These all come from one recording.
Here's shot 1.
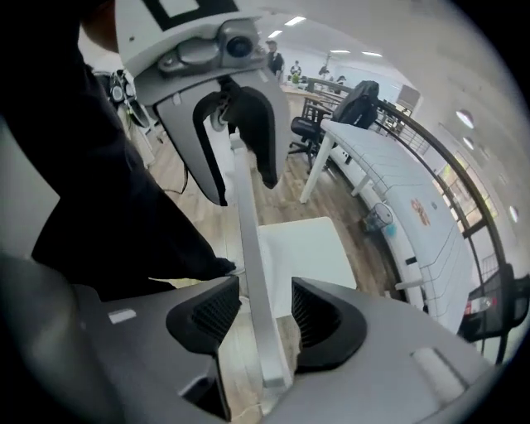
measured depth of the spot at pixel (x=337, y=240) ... 57 cm
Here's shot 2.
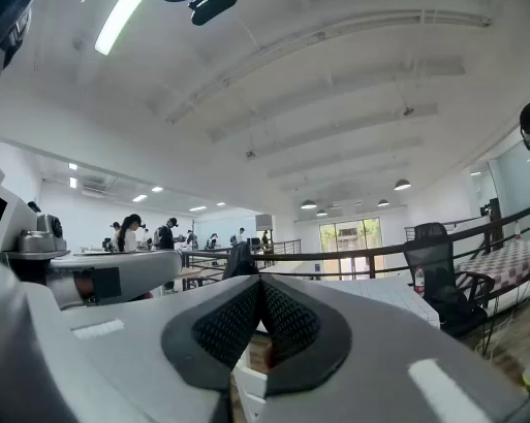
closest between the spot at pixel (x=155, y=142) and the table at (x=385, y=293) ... the table at (x=385, y=293)
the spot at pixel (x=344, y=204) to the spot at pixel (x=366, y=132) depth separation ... 277 cm
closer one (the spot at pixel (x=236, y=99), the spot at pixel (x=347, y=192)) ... the spot at pixel (x=236, y=99)
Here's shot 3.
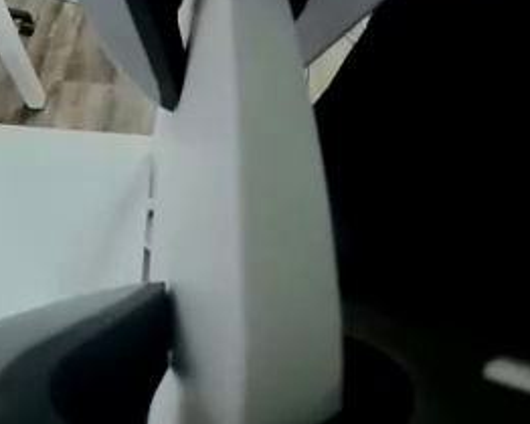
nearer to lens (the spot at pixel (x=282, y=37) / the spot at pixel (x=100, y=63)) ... the spot at pixel (x=282, y=37)
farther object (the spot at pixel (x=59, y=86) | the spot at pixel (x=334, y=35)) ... the spot at pixel (x=59, y=86)
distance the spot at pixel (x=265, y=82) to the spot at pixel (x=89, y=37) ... 120 cm
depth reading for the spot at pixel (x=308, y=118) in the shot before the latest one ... 290 cm
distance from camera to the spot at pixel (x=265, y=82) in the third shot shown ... 7 cm
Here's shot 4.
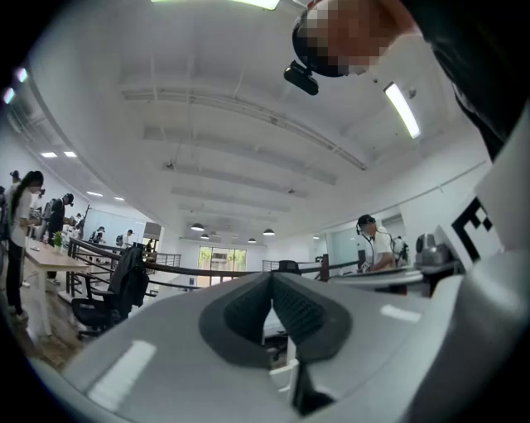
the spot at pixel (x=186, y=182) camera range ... 376 cm
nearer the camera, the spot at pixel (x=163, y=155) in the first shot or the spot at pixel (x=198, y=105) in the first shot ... the spot at pixel (x=198, y=105) in the first shot
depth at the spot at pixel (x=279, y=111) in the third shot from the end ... 260 cm
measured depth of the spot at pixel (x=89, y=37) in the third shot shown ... 88 cm
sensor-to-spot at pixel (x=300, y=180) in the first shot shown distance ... 137 cm
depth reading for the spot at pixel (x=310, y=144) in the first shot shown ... 145 cm
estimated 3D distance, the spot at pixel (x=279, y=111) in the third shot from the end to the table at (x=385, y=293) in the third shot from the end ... 305 cm
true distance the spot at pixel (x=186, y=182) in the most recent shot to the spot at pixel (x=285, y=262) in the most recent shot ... 405 cm
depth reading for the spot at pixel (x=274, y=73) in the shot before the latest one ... 7 cm
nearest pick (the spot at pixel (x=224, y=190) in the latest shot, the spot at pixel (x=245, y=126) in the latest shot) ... the spot at pixel (x=245, y=126) in the latest shot
